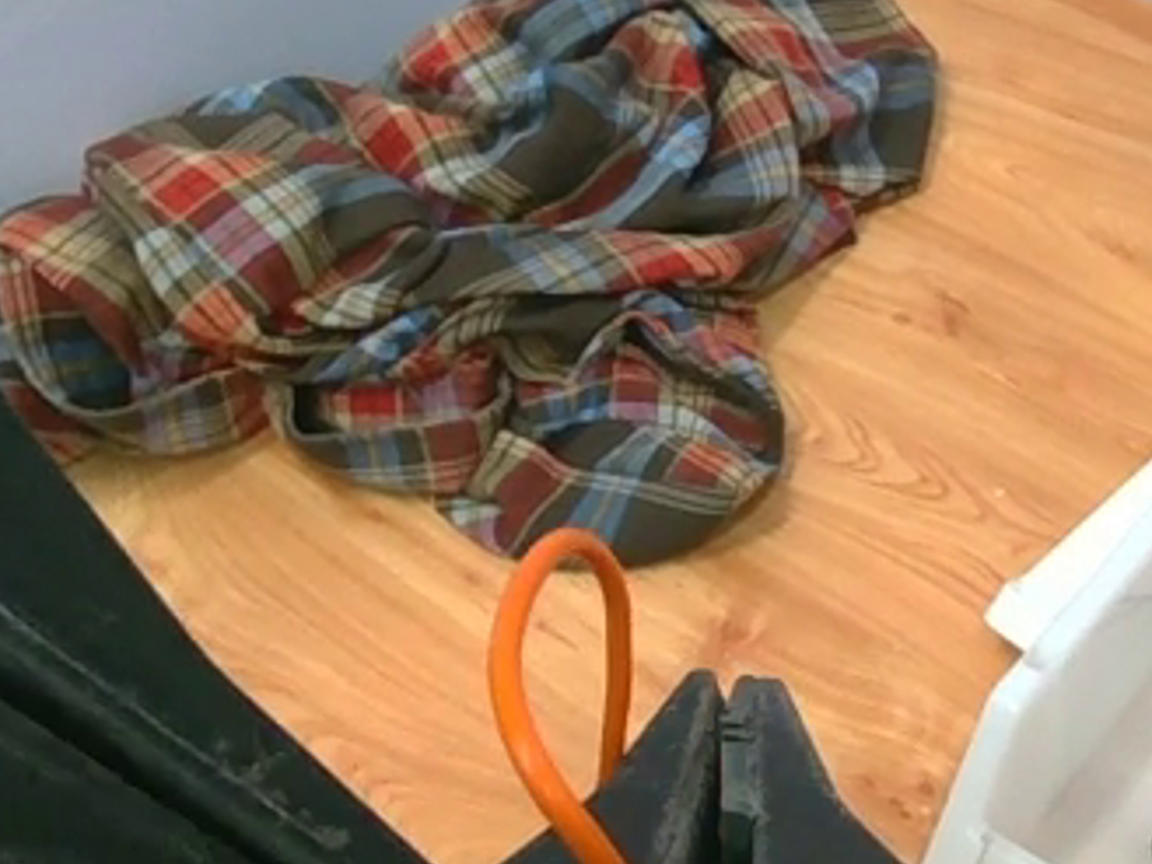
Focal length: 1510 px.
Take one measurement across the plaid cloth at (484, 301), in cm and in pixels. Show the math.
Actual size ≈ 36.8 cm
Edges: (170, 450), (933, 91)
Size in pixels = √((933 - 170)² + (450 - 91)²) = 843 px
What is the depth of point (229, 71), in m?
0.69
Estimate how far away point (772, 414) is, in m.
0.58
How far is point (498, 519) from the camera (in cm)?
56.4
